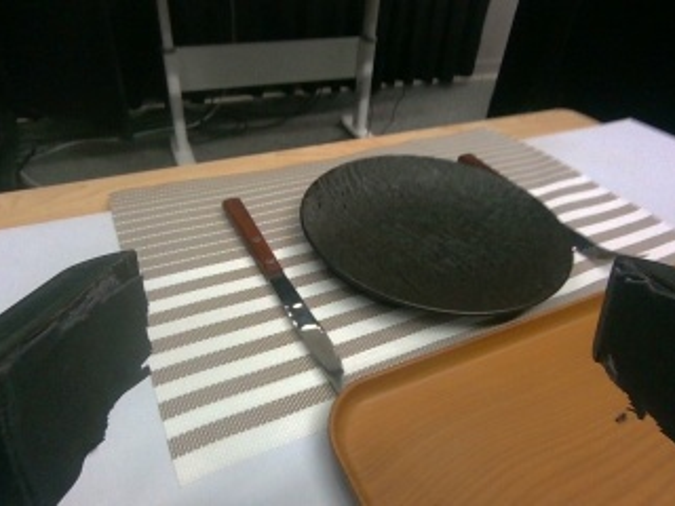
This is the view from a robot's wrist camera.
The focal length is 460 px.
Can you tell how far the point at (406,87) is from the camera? 2.55 m
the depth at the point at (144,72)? 1.82 m
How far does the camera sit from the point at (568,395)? 0.26 m
